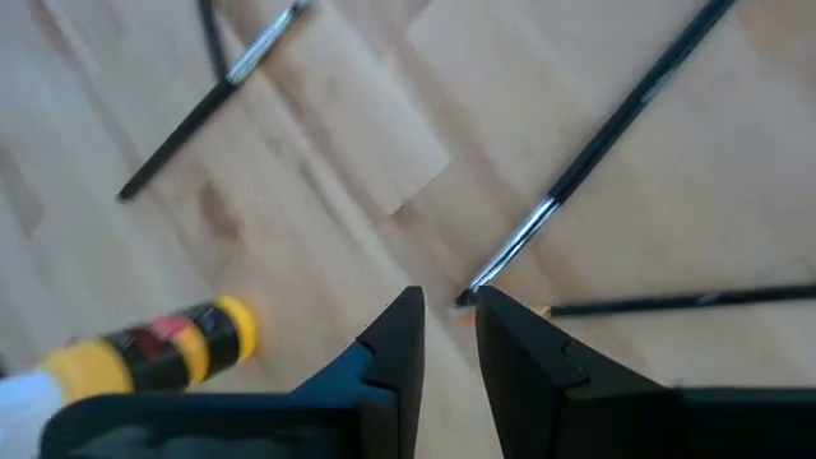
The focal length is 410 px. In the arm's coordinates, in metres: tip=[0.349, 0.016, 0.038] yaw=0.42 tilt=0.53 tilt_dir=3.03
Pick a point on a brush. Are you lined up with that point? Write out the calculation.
Brush: pixel (599, 145)
Where the gripper would land: (501, 271)
Offset right in the image: about 0.030 m
Offset up in the image: about 0.043 m
Image right, in the arm's axes = (cos(yaw), sin(yaw)) = (cos(0.42), sin(0.42)) = (0.913, 0.408)
Image up, in the arm's axes = (-sin(yaw), cos(yaw)) = (-0.408, 0.913)
Move = offset right * image right + offset up * image up = 0.030 * (0.913, 0.408) + 0.043 * (-0.408, 0.913) = (0.010, 0.051) m
Target = tip + move = (0.349, 0.016) + (0.010, 0.051) = (0.359, 0.067) m
Distance to move = sqrt(0.010^2 + 0.051^2) = 0.052 m
Lined up (within 0.02 m)? 0.052 >= 0.02, so no
